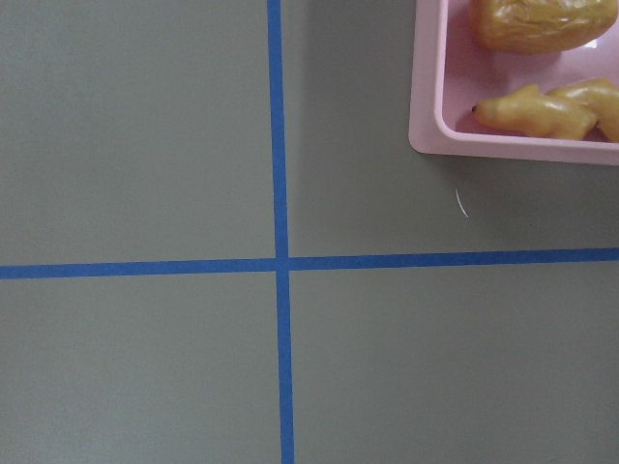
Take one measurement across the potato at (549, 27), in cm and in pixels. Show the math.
Physical span ~ 8.9 cm
Endpoints: (472, 27), (609, 27)
Span in pixels = 609 - 472 = 137 px
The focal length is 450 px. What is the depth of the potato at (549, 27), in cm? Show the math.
Distance from the camera = focal length * physical span / span in pixels = 450 * 8.9 / 137 = 29.2 cm
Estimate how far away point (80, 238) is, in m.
0.34
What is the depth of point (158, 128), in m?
0.34
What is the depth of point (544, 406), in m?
0.35
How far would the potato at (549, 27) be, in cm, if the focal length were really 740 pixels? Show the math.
Distance from the camera = focal length * physical span / span in pixels = 740 * 8.9 / 137 = 48.1 cm
